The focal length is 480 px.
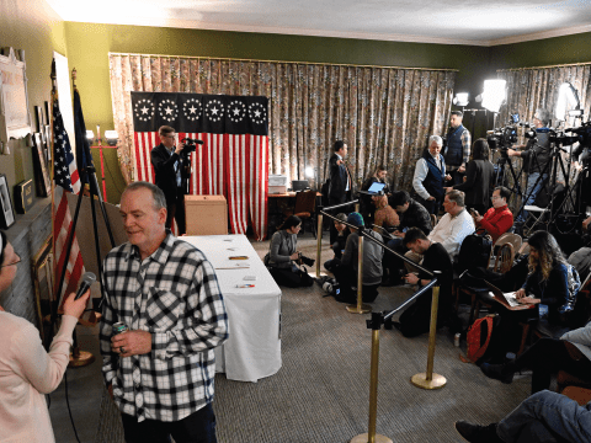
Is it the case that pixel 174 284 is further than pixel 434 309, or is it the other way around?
pixel 434 309

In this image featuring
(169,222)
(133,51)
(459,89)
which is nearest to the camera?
(169,222)

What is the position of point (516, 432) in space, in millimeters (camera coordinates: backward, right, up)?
(-2361, 1090, -1042)

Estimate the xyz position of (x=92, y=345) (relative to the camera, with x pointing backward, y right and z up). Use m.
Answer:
(-3.88, -1.60, -0.98)

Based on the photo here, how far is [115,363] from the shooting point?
72.0 inches

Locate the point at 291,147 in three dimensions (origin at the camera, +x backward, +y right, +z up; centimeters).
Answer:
(-766, -7, 118)

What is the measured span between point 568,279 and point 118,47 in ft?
20.6

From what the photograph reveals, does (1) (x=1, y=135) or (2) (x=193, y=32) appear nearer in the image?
(1) (x=1, y=135)

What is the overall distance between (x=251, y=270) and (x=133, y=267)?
1980 millimetres

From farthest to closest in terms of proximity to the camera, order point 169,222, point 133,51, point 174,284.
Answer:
point 133,51
point 169,222
point 174,284

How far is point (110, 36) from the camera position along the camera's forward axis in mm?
6799

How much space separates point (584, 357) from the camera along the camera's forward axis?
2778 mm

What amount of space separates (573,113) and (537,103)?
117 centimetres

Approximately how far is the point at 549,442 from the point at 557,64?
6.30 meters

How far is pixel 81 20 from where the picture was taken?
21.9 ft

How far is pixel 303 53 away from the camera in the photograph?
7.45 metres

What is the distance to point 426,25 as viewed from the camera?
21.9 feet

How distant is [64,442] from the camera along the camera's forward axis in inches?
106

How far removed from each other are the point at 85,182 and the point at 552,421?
3076 millimetres

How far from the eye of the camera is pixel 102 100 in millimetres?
6928

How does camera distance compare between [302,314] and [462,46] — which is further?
[462,46]

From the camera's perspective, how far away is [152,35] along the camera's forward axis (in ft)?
22.6

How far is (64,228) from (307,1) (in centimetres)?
362
